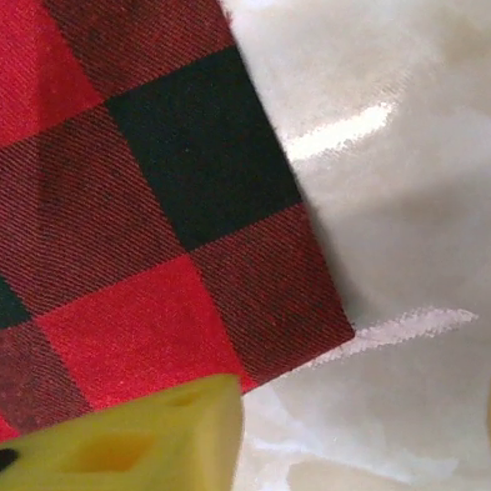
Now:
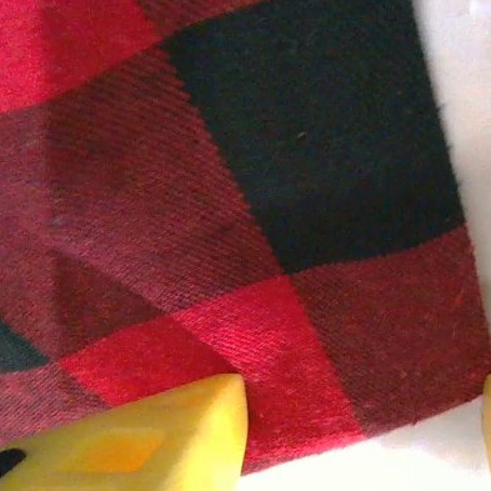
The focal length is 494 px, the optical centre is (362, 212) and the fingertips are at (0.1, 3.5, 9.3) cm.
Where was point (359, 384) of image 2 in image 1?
[245, 334]
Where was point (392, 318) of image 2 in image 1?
[260, 277]
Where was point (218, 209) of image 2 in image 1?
[140, 206]
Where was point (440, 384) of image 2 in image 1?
[302, 334]
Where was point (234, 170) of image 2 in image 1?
[149, 180]
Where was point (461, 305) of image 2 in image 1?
[306, 261]
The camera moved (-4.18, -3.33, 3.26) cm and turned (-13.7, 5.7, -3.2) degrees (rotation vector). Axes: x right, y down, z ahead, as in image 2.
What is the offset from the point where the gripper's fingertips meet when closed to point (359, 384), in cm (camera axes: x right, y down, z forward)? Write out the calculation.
In image 1: (245, 334)
Lens distortion: small
Without the rotation = (245, 334) rotated by (13.7, -5.7, 3.2) degrees = (192, 207)
Parallax in y = 207 − 384 = -177 px
Pixels from centre = 207 − 212 = -5 px
Depth = (focal length × move down − pixels from centre × move ahead) ÷ parallax = (494 × (-3.33) − (-5) × 3.26) ÷ (-177) = (-1645.02 − (-16.3)) ÷ (-177) = -1628.72 ÷ (-177) = 9.2 cm
Right of the camera = (x − centre x) × depth ÷ focal length = (359 − 362) × 9.2 ÷ 494 = -0.1 cm
Down from the camera = (y − centre y) × depth ÷ focal length = (384 − 212) × 9.2 ÷ 494 = 3.2 cm
Offset = (right, down, depth) − fingertips = (-0.1, 3.2, 9.2) − (0.1, 3.5, 9.3) = (-0.2, -0.3, -0.1) cm
Between the fingers? yes
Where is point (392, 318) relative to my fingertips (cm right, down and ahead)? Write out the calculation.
In image 1: (260, 277)
Lens distortion: small
Without the rotation = (260, 277) rotated by (13.7, -5.7, 3.2) degrees = (207, 151)
Parallax in x = 207 − 392 = -185 px
Pixels from centre = 207 − 362 = -155 px
Depth = (focal length × move right − pixels from centre × move ahead) ÷ parallax = (494 × (-4.18) − (-155) × 3.26) ÷ (-185) = (-2064.92 − (-505.3)) ÷ (-185) = -1559.62 ÷ (-185) = 8.4 cm
Right of the camera = (x − centre x) × depth ÷ focal length = (392 − 362) × 8.4 ÷ 494 = 0.5 cm
Down from the camera = (y − centre y) × depth ÷ focal length = (318 − 212) × 8.4 ÷ 494 = 1.8 cm
Offset = (right, down, depth) − fingertips = (0.5, 1.8, 8.4) − (0.1, 3.5, 9.3) = (0.4, -1.7, -0.9) cm
Between the fingers? no
